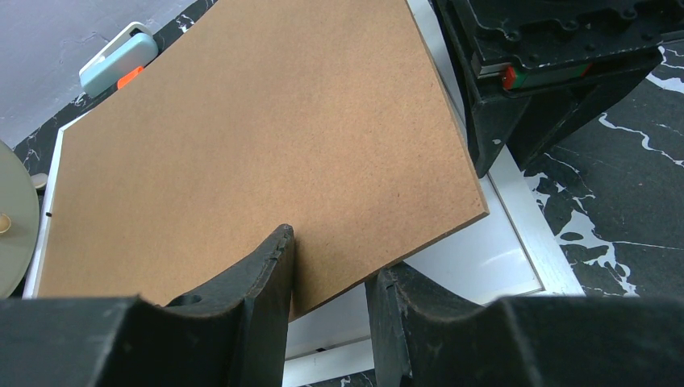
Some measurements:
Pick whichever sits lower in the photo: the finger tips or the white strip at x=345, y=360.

The white strip at x=345, y=360.

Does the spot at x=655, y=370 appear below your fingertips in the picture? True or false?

True.

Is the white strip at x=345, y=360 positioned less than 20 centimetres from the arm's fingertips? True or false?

True.

